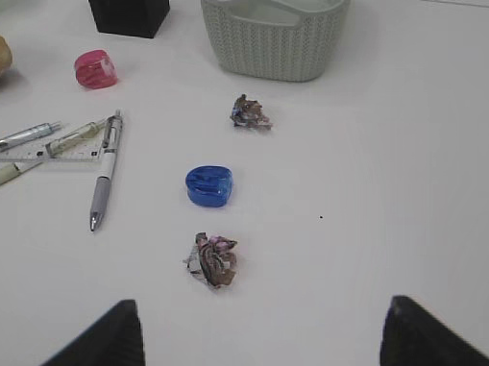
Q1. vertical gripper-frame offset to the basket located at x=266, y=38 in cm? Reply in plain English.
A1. Jog 3.5 cm up.

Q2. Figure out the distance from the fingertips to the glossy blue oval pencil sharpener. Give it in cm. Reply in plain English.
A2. About 30.7 cm straight-line.

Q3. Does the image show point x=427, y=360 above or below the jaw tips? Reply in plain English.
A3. Point x=427, y=360 appears below the jaw tips in the image.

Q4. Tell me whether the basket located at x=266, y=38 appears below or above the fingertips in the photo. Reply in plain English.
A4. In the photo, the basket located at x=266, y=38 is above the fingertips.

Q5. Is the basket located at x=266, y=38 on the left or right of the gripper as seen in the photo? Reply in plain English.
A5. From what I can see, right.

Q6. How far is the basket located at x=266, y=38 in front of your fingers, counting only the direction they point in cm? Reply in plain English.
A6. 40.7 cm forward.

